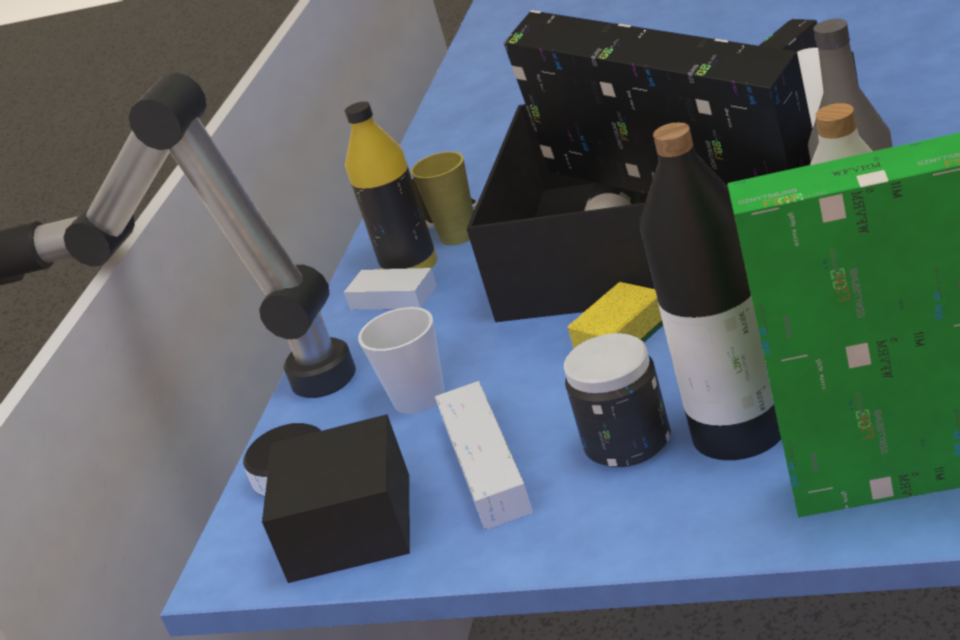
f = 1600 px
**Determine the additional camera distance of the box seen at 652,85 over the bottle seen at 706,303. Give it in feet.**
around 0.9 feet

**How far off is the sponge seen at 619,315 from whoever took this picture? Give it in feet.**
around 5.4 feet

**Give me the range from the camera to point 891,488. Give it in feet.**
around 4.4 feet

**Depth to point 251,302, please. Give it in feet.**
around 6.9 feet

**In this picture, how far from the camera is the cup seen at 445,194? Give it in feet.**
around 6.2 feet

